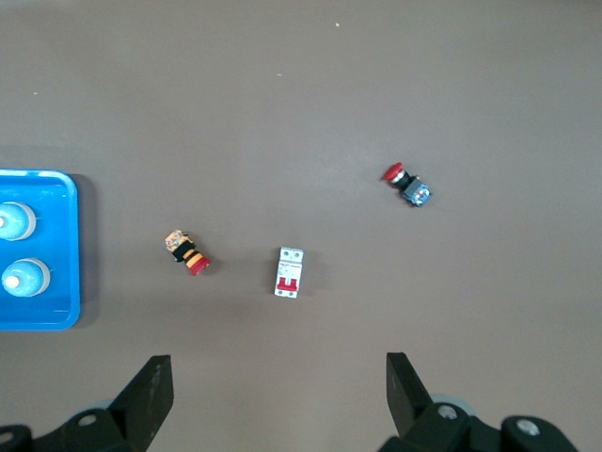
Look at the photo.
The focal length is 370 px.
[request] What distance separates pixel (x=522, y=133) from the camera? Reply in plain English.
[reply] The camera's distance to pixel (x=522, y=133) comes out to 625 mm.
[request] Using depth, how far is pixel (x=409, y=291) from pixel (x=340, y=121)? Reply in plain English.
[reply] Pixel (x=409, y=291) and pixel (x=340, y=121) sit about 319 mm from each other.
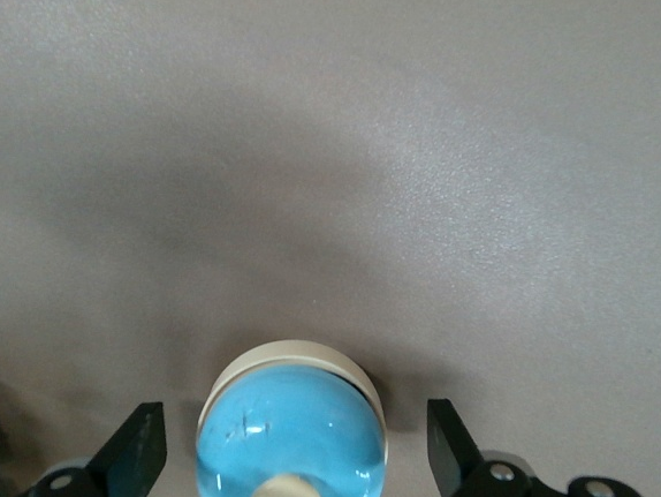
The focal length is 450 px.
[request] What distance separates pixel (x=2, y=102) from the camera? Reply in plain English.
[reply] The camera's distance to pixel (x=2, y=102) comes out to 142 mm.
[request] Using depth, how far is pixel (x=524, y=0) from pixel (x=223, y=81)? Reply in plain English.
[reply] Pixel (x=524, y=0) and pixel (x=223, y=81) sit about 98 mm from each other.
